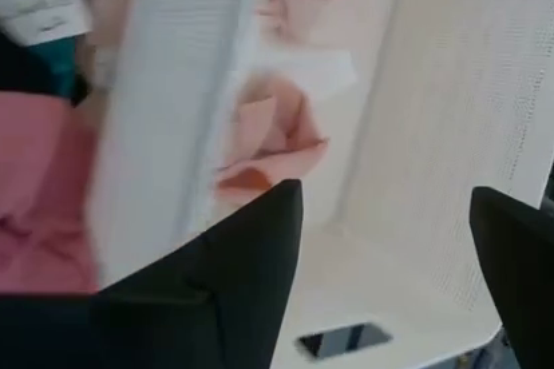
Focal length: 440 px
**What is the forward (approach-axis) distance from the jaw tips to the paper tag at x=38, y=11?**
That'd be 17.4 cm.

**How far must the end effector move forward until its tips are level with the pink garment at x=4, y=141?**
13.3 cm from the fingertips.

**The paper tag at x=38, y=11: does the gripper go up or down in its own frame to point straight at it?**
Go up.

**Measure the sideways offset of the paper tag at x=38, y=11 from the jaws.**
19.5 cm left, more or less.

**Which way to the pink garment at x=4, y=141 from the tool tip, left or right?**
The pink garment at x=4, y=141? left.

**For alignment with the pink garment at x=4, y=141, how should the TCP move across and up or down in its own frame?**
Shift 20.4 cm left and 3.0 cm down.

